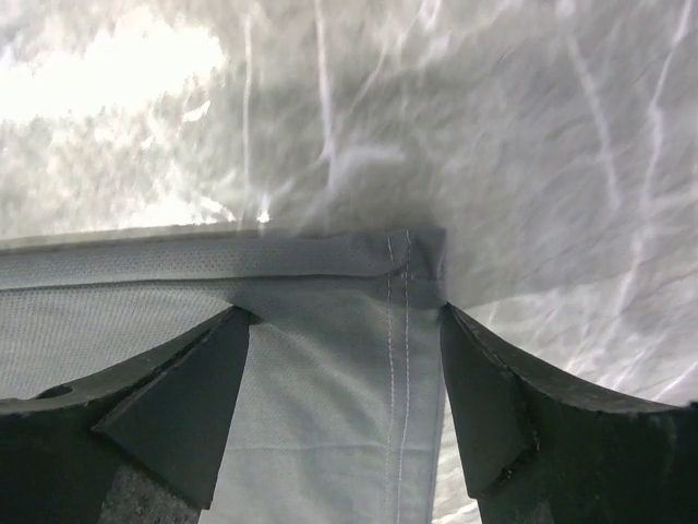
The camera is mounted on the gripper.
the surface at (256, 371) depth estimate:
16.4 cm
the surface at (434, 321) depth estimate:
15.4 cm
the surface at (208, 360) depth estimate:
10.8 cm
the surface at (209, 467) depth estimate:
11.0 cm
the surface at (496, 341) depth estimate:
10.6 cm
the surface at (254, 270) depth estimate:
13.9 cm
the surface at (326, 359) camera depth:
16.2 cm
